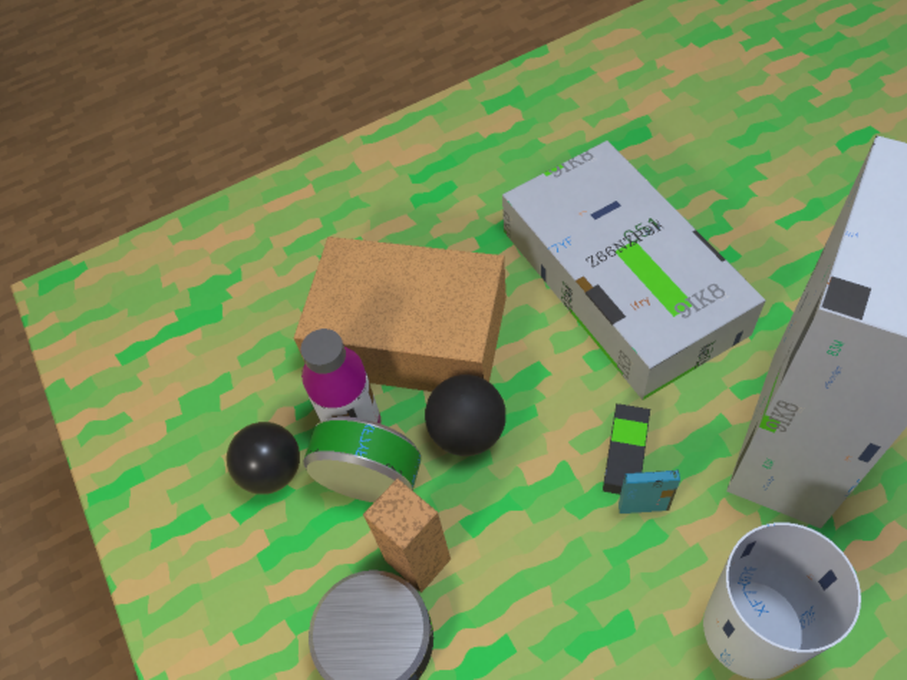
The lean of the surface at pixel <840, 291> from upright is 90 deg.
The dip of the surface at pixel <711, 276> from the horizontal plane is 0 deg.
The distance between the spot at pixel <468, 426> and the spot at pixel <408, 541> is 12 cm.
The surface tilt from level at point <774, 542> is 88 deg.
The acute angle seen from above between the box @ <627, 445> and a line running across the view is 77 deg.
